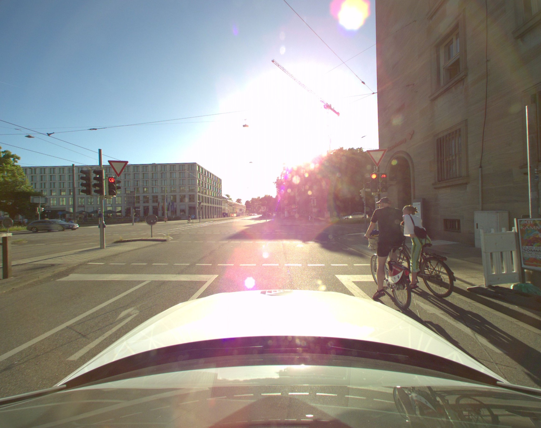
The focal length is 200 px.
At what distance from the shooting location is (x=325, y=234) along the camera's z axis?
14.9 meters

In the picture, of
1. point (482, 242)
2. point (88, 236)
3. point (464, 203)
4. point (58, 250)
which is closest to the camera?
point (482, 242)

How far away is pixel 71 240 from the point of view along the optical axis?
44.0 ft

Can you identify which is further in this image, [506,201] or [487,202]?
[487,202]

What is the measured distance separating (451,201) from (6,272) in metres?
14.6

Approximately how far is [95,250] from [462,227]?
15.2m

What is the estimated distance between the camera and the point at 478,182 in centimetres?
747

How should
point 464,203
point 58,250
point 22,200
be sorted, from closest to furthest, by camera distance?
point 464,203
point 58,250
point 22,200

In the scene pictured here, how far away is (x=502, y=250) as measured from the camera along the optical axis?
146 inches

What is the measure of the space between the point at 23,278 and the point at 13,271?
0.46 metres

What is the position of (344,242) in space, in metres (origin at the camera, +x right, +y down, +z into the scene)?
(3.81, 1.56, 11.00)

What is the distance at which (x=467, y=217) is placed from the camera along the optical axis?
25.8ft

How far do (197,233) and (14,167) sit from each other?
55261 millimetres

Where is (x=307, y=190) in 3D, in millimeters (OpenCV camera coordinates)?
(7080, -4733, 43256)

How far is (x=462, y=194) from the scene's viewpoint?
8096mm

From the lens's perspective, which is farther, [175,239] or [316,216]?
[316,216]

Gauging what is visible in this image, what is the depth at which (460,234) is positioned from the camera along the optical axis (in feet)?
26.9

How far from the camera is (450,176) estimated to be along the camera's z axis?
8870 mm

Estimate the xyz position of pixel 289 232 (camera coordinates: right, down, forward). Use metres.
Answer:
(1.23, 1.62, 16.47)

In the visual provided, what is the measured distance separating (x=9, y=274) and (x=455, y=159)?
49.9ft

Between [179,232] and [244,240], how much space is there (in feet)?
27.0

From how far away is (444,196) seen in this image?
8965 millimetres

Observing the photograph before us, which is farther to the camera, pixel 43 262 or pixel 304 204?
pixel 304 204
